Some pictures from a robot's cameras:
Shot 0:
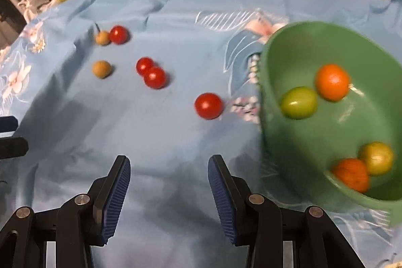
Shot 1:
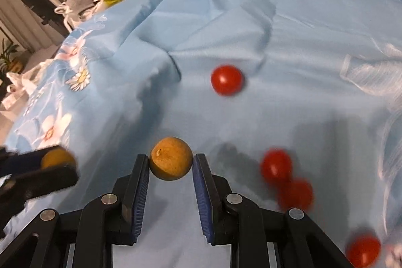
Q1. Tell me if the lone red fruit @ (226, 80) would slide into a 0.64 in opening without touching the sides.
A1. Nope

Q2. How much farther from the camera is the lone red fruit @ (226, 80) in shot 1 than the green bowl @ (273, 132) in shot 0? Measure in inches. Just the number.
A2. 2.1

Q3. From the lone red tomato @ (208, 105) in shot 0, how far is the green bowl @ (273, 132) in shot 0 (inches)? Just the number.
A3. 3.1

